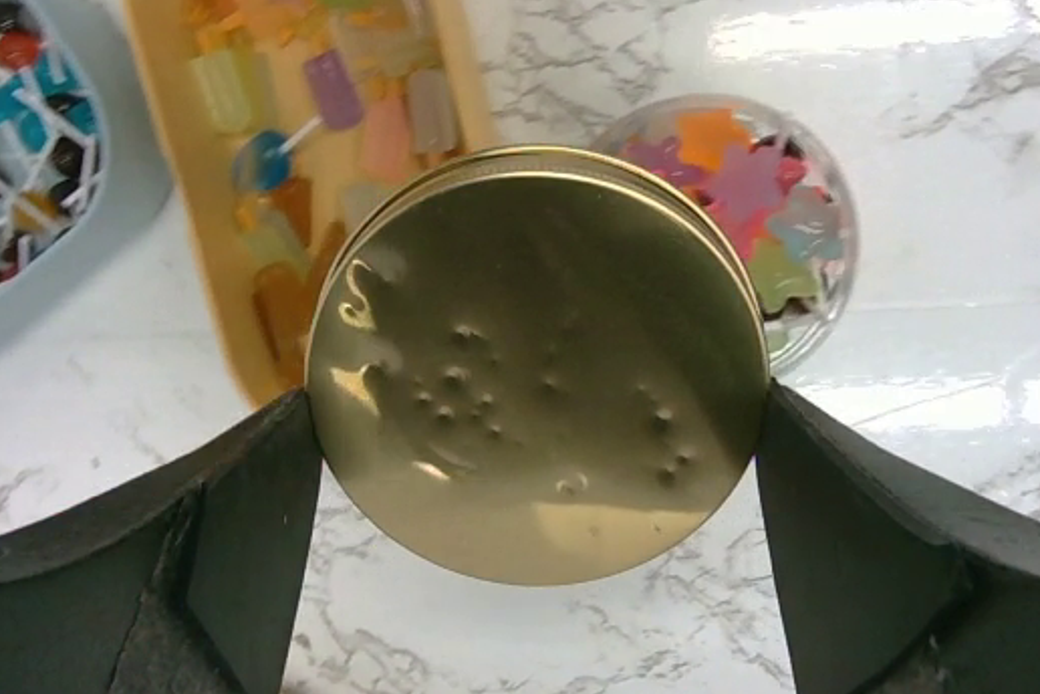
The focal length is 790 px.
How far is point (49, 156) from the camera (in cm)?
28.9
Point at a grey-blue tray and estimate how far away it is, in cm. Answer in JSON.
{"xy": [134, 160], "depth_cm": 27.5}
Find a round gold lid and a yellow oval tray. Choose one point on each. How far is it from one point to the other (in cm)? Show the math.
Round gold lid: pixel (539, 362), depth ≈ 13.3 cm
Yellow oval tray: pixel (464, 63), depth ≈ 24.7 cm
Offset in the image plane ≈ 8.9 cm
Depth offset = 24.7 − 13.3 = 11.4 cm
Distance = √(offset in the image plane² + depth offset²) = √(8.9² + 11.4²) = 14.5 cm
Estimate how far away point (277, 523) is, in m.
0.12
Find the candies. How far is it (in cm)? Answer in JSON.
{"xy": [718, 152], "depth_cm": 20.7}
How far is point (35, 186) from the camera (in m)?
0.29
